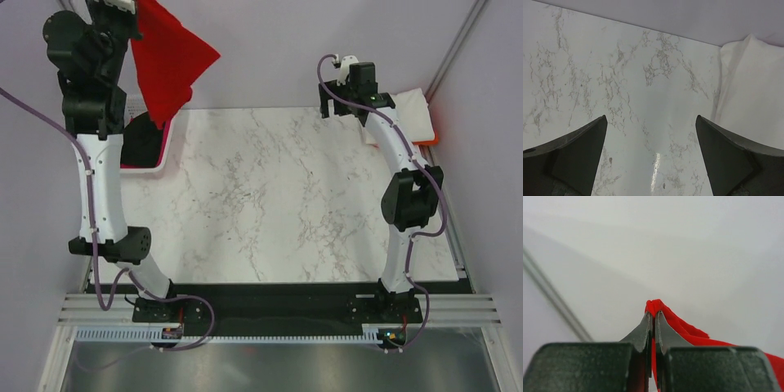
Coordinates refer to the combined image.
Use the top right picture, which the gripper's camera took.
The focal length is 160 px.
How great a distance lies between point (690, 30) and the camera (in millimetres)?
355

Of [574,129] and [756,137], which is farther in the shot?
[574,129]

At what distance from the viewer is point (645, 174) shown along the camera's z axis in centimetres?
34.6

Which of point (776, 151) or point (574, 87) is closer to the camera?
point (776, 151)

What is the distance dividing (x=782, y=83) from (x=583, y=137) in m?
0.363

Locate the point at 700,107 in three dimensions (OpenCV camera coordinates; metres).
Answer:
(0.110, 0.020, 0.368)

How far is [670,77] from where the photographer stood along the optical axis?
14.76 inches

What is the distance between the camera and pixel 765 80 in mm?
312

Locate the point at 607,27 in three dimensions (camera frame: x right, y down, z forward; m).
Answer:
(-0.111, -0.173, 0.386)

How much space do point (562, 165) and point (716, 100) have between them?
0.352 m

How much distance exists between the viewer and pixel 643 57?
1.243ft

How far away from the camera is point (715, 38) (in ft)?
1.181

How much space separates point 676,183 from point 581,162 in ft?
0.999

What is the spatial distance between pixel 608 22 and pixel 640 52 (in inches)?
4.37

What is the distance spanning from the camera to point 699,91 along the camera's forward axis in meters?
0.372

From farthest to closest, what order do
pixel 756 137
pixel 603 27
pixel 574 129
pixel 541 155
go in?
1. pixel 603 27
2. pixel 574 129
3. pixel 756 137
4. pixel 541 155

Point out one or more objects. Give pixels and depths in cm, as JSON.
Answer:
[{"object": "folded white t-shirt", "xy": [751, 89], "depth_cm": 31.4}]

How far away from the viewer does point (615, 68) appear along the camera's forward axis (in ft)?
1.227
